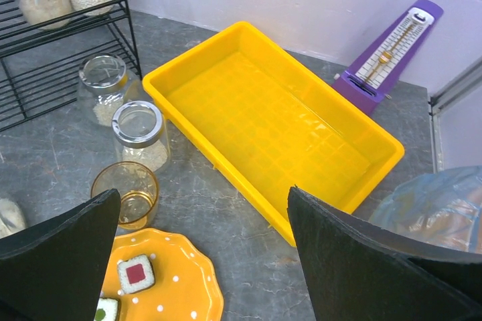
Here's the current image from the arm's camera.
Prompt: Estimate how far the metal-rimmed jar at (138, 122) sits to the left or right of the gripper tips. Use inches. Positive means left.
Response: 3

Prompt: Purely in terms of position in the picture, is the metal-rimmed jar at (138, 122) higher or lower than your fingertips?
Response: higher

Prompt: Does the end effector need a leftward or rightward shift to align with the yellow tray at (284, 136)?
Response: right

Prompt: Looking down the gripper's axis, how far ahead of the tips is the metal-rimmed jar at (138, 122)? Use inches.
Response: 8

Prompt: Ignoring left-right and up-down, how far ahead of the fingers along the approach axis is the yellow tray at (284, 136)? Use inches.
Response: 11

